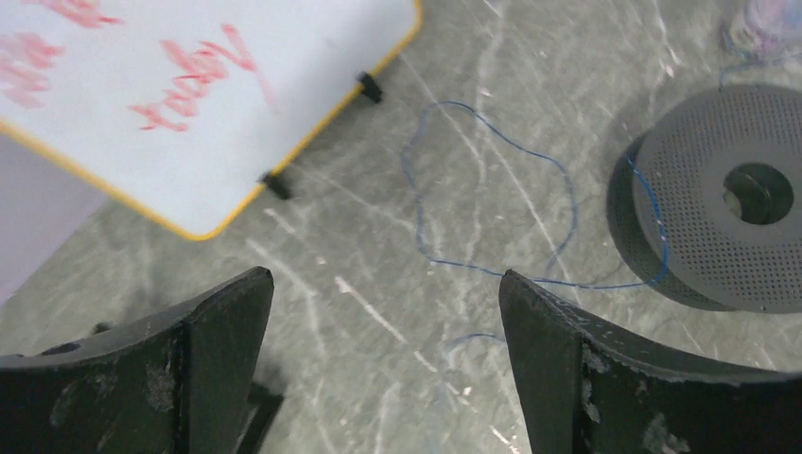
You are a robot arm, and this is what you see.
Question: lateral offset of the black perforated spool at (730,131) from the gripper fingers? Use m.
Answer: 0.292 meters right

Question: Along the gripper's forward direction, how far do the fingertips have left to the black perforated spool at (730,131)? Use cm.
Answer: about 21.0 centimeters

